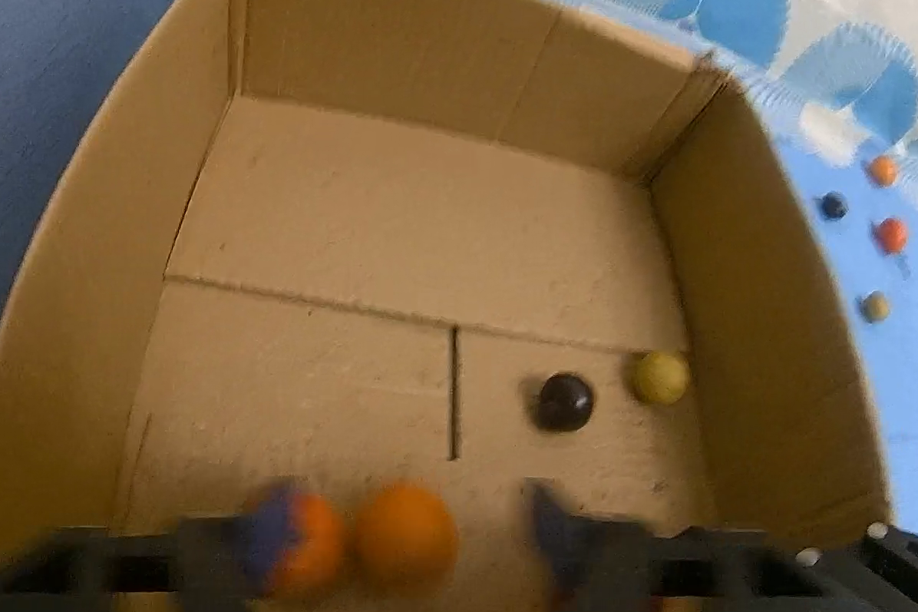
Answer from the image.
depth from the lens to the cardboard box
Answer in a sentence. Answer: Its depth is about 280mm.
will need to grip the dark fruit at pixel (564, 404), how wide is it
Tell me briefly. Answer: Best guess: 25mm.
